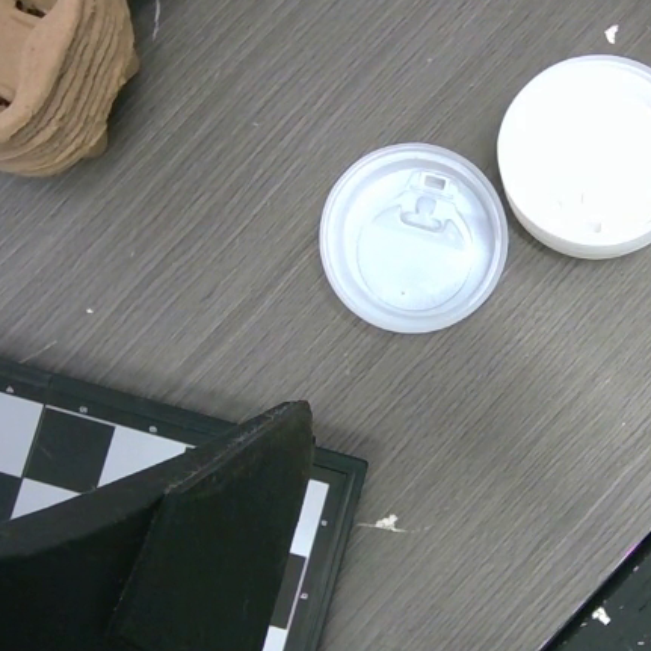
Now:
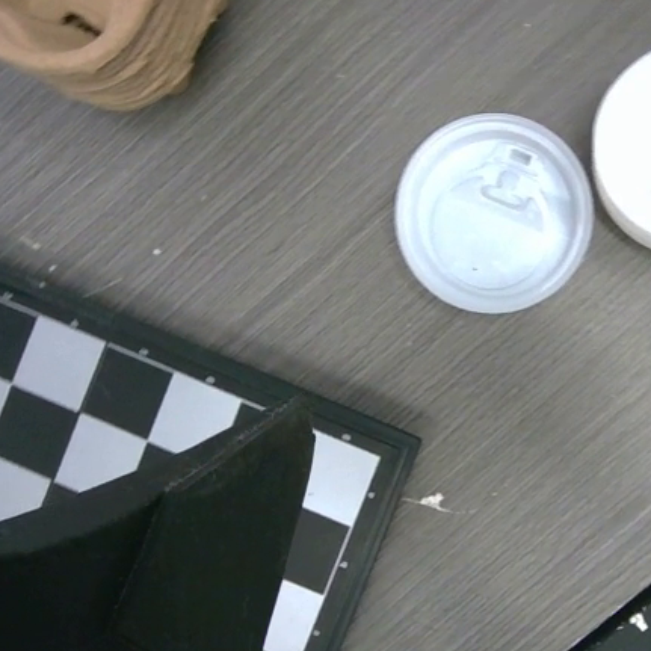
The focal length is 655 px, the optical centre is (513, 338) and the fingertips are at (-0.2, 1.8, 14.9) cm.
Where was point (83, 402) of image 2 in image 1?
[25, 467]
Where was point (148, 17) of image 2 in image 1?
[56, 84]
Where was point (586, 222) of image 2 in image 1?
[503, 237]
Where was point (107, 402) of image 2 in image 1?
[50, 464]
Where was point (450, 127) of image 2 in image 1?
[365, 161]
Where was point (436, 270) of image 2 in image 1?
[367, 298]
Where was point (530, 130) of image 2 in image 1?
[441, 156]
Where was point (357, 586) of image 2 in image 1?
[319, 617]
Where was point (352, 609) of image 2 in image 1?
[317, 640]
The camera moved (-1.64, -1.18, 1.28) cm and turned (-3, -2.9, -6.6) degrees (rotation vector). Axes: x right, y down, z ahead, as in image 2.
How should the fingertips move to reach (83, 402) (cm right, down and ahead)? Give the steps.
Match in image 1: (25, 467)
Lens distortion: small
Without the rotation = (25, 467) rotated by (3, 2.9, 6.6) degrees = (69, 375)
Disparity in y = 375 - 402 = -27 px
Pixels from centre = 375 - 338 = 37 px
Depth = (focal length * move down - pixels from centre * move ahead) / disparity = (655 * (-1.18) - 37 * 1.28) / (-27) = (-772.9 - 47.36) / (-27) = -820.26 / (-27) = 30.4 cm
Right of the camera ~ -20.2 cm
Down from the camera ~ 3.0 cm
Offset = (right, down, depth) - fingertips = (-20.2, 3.0, 30.4) - (-0.2, 1.8, 14.9) = (-20.0, 1.2, 15.5) cm
Would closing now pinch that exact spot? no
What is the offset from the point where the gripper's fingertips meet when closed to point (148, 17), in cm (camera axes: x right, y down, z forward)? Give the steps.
Match in image 1: (56, 84)
Lens distortion: too large to triangulate
Depth by eye ~ 25.4 cm
Right of the camera ~ -14.3 cm
Down from the camera ~ -12.6 cm
Offset = (right, down, depth) - fingertips = (-14.3, -12.6, 25.4) - (-0.2, 1.8, 14.9) = (-14.1, -14.4, 10.5) cm
Would closing now pinch that exact spot? no
